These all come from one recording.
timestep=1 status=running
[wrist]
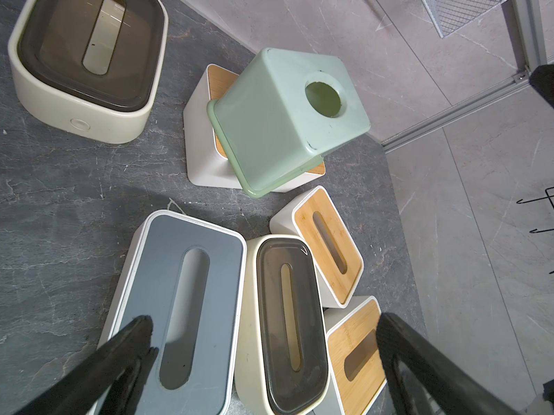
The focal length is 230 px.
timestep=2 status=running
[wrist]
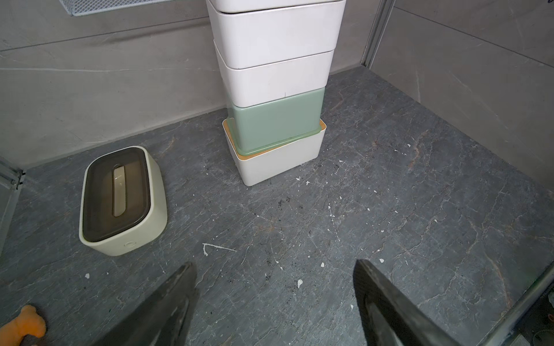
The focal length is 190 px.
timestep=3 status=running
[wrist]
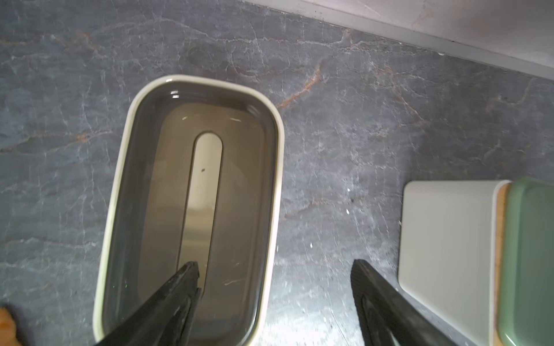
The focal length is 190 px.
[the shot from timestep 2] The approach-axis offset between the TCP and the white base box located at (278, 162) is 330 mm.
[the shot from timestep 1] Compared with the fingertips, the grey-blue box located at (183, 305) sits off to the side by 85 mm left.
